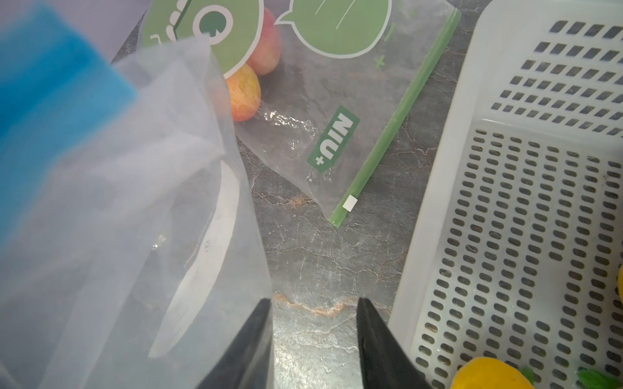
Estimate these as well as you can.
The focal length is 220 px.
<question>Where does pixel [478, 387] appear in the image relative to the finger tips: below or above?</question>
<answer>below</answer>
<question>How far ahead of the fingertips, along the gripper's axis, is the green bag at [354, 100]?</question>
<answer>~18.2 centimeters</answer>
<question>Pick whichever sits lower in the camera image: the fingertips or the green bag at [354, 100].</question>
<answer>the fingertips</answer>
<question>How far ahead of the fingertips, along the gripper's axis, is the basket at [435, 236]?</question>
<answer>~3.9 centimeters</answer>
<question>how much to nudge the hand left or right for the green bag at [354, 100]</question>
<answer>4.1 centimeters right</answer>
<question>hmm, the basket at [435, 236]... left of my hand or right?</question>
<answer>right</answer>
